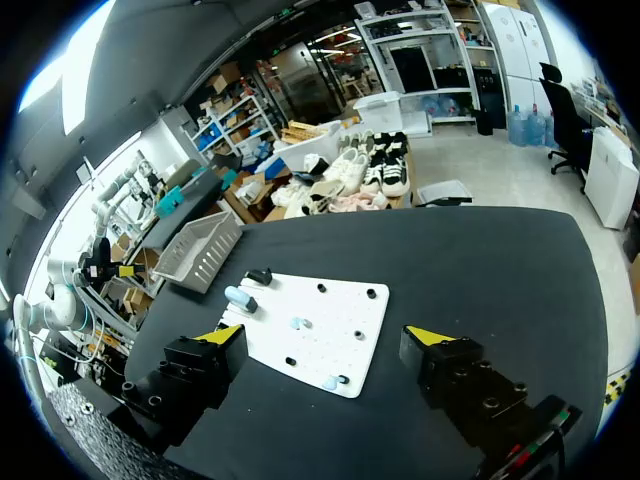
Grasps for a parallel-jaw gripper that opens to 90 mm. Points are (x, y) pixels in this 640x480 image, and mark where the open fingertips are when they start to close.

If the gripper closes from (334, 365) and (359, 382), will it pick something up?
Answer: No

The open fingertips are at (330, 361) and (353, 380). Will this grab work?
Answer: No

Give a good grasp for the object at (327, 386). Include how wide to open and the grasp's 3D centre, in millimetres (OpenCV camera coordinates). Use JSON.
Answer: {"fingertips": [[327, 373], [350, 393]], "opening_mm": 39, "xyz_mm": [16, 155, 212]}

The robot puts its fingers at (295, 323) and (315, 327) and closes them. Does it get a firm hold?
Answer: Yes

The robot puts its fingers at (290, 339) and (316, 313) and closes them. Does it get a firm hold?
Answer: Yes

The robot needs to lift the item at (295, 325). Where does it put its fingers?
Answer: [[287, 334], [322, 320]]

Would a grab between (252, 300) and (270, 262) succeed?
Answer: No

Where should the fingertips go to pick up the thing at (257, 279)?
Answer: [[263, 292], [277, 268]]

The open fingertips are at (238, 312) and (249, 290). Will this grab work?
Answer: Yes

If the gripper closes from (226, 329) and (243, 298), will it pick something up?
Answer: No

